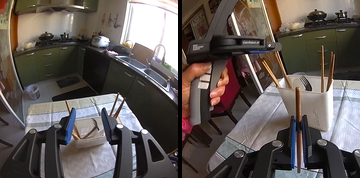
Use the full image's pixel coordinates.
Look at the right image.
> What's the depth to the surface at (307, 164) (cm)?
About 6.2 cm.
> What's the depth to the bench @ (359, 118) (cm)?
About 29.4 cm.
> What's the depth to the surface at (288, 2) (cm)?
About 175.0 cm.
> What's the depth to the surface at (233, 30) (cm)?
About 89.5 cm.
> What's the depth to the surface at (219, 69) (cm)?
About 18.6 cm.
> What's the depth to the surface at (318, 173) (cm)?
About 22.7 cm.
